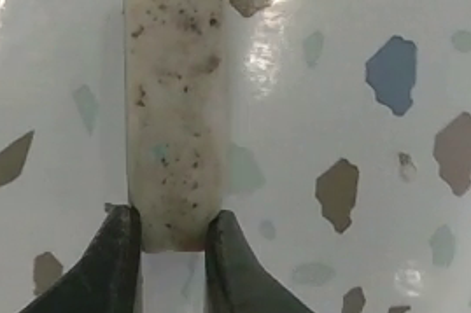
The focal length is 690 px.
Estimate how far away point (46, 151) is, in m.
0.166
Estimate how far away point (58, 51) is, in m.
0.159
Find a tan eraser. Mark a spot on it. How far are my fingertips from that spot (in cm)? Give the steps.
Where the fingertips would meet: at (173, 226), depth ≈ 14.9 cm
Tan eraser: at (172, 18), depth ≈ 13.3 cm
Ahead = object depth - fingertip depth = 13.3 - 14.9 = -1.6 cm
Right of the fingertips ≈ 0.0 cm
Down from the fingertips ≈ -4.2 cm
Total distance = √(ahead² + right² + down²) = √((-1.6)² + 0.0² + (-4.2)²) = 4.5 cm
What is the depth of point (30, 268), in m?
0.175
